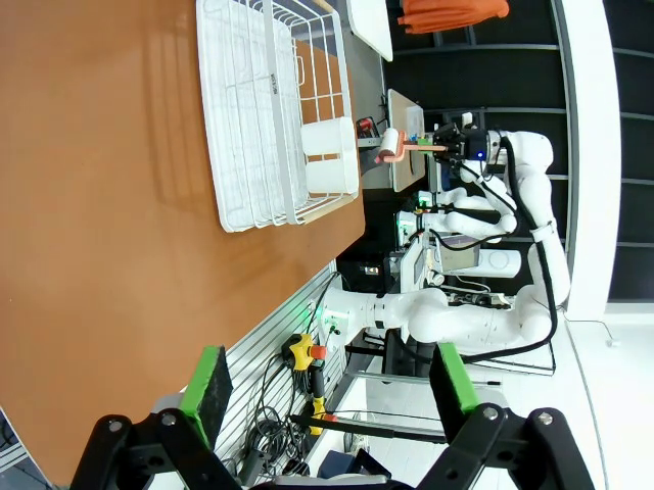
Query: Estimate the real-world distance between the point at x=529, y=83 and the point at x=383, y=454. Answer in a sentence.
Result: My estimate is 3.45 meters.
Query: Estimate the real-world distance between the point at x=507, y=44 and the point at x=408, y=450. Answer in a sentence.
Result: My estimate is 3.59 meters.
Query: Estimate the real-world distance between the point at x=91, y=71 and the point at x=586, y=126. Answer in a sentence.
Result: My estimate is 3.76 meters.
